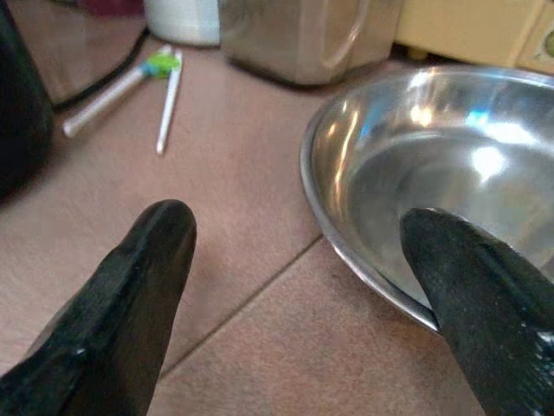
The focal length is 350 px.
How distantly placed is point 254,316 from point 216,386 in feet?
0.09

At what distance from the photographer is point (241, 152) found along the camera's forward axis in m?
0.20

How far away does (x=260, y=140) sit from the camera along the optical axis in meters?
0.21

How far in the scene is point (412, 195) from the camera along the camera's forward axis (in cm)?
16.7

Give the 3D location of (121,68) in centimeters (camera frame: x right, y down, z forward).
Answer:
(-12.7, -10.9, 27.3)

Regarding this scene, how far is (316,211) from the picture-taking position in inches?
4.53

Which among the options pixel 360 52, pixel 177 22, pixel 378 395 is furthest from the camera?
pixel 177 22

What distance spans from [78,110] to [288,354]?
20.9 cm

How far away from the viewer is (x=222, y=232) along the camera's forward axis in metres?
0.15

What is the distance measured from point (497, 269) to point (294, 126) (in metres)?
0.17

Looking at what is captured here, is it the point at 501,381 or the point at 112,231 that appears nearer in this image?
the point at 501,381

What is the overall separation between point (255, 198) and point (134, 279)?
4.29 inches

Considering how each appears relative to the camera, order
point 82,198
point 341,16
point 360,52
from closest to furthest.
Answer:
point 82,198, point 341,16, point 360,52

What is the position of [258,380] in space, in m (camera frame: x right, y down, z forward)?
(-0.007, 0.056, 0.111)

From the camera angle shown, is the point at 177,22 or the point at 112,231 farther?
the point at 177,22

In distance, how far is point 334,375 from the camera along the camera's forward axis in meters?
0.11

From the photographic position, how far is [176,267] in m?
0.09

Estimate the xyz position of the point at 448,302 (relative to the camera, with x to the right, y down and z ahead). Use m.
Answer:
(0.040, 0.023, 0.081)

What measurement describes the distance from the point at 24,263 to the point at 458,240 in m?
0.16

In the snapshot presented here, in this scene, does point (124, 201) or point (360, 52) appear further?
point (360, 52)

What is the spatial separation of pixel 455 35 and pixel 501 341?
0.888ft

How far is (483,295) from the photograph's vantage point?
70 millimetres

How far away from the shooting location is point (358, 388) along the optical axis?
11.0cm
